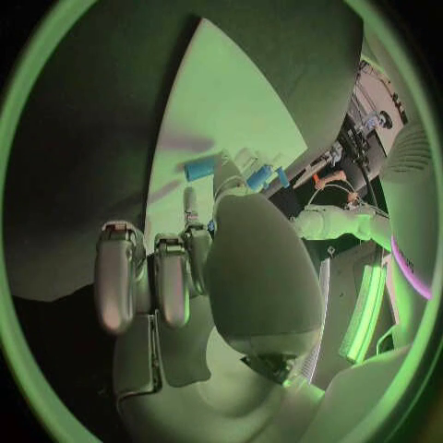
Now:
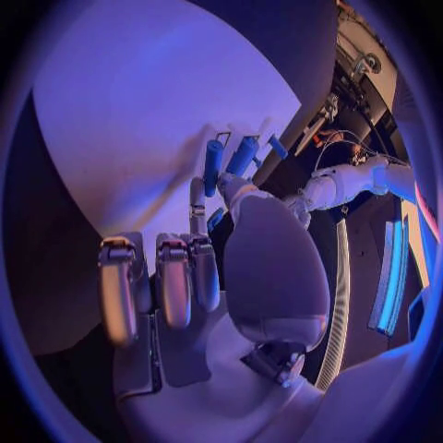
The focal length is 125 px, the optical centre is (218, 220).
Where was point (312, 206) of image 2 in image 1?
[301, 233]
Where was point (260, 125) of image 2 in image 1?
[274, 157]
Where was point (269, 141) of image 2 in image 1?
[277, 170]
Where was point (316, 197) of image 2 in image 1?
[305, 226]
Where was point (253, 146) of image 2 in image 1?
[267, 172]
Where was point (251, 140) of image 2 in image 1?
[267, 168]
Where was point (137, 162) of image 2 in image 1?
[199, 155]
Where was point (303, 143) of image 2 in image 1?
[303, 178]
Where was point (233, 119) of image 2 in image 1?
[258, 149]
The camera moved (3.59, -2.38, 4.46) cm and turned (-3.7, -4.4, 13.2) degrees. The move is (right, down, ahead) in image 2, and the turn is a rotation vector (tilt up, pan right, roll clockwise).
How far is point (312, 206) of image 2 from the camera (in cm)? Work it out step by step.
Same point in image 1: (301, 233)
Lens distortion: too large to triangulate
Depth ≈ 33.5 cm
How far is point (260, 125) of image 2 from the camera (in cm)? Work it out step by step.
Same point in image 1: (274, 157)
Lens distortion: too large to triangulate
Depth ≈ 16.3 cm
